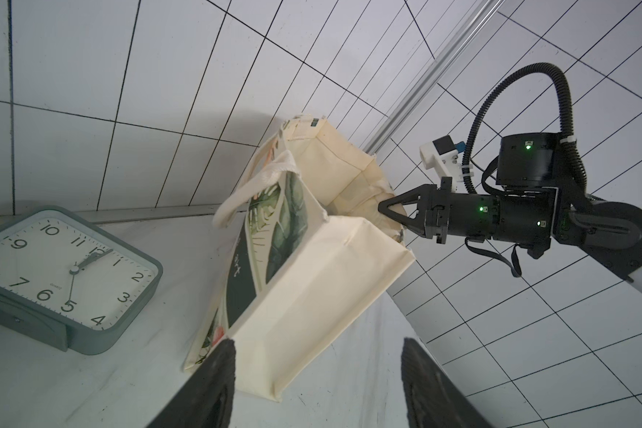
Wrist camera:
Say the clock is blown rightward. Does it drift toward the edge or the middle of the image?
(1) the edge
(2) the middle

2

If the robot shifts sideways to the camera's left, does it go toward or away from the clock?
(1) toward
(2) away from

1

